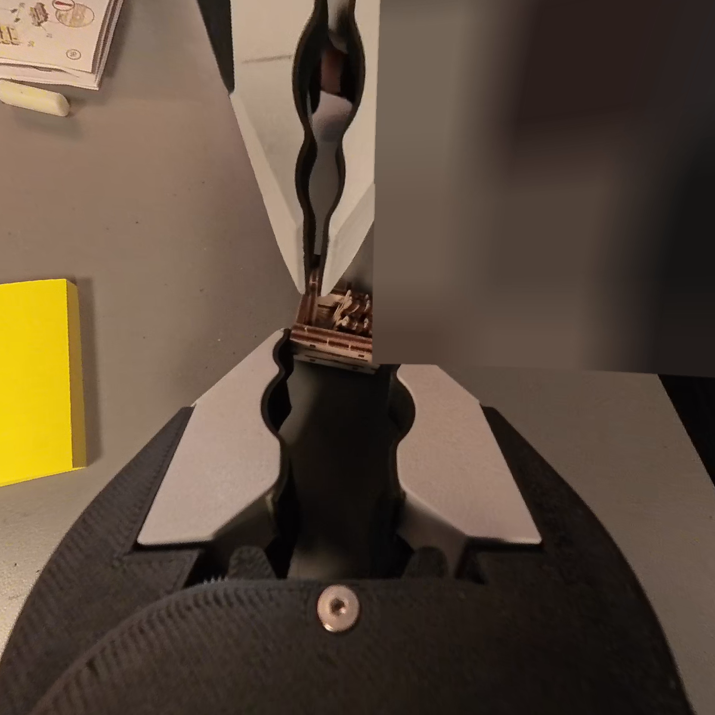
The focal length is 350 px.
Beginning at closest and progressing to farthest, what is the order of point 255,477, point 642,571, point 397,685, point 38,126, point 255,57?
point 397,685, point 255,477, point 255,57, point 642,571, point 38,126

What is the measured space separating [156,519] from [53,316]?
0.385 ft

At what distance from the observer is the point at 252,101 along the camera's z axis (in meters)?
0.108

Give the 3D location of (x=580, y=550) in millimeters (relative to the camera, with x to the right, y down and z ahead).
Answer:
(39, 34, 62)

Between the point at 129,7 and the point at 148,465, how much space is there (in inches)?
10.79

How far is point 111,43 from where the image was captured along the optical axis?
0.629ft

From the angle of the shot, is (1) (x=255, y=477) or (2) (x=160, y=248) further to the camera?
(2) (x=160, y=248)

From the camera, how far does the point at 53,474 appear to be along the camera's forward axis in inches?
4.61

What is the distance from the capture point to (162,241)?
0.519 feet

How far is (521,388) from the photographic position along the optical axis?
0.165 metres

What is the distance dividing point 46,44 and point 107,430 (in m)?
0.199

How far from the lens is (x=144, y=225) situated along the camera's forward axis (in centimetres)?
15.9

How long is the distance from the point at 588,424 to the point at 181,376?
182 millimetres

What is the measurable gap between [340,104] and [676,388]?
0.944 feet

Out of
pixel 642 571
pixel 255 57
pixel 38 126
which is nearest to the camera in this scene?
pixel 255 57

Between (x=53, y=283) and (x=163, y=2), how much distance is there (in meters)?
0.194

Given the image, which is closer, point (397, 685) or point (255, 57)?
point (397, 685)

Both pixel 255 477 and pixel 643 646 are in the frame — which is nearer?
pixel 643 646

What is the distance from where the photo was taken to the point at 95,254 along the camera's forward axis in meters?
0.151

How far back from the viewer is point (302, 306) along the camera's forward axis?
13.2 centimetres

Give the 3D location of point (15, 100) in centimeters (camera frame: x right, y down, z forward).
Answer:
(-16.4, -12.2, 16.3)

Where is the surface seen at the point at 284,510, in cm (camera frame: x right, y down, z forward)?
(-1.6, 3.3, 7.1)

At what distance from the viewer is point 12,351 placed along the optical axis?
12.5 cm
